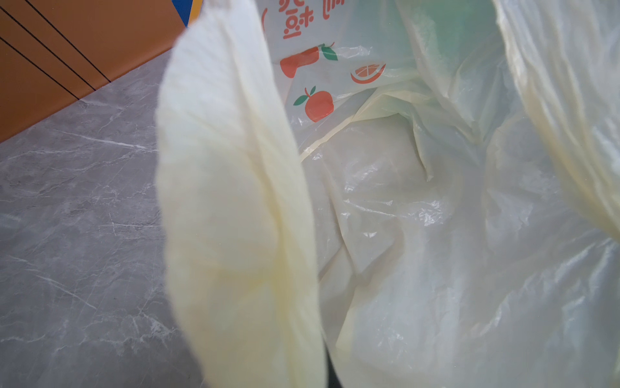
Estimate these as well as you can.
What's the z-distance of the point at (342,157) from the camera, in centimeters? 29.4 cm
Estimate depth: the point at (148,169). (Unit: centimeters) 35.0 cm
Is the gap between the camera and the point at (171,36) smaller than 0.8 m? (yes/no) yes
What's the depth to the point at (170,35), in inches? 19.2 in
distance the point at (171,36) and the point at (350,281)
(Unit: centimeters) 60.0 cm
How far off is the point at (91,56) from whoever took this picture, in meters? 0.440 m
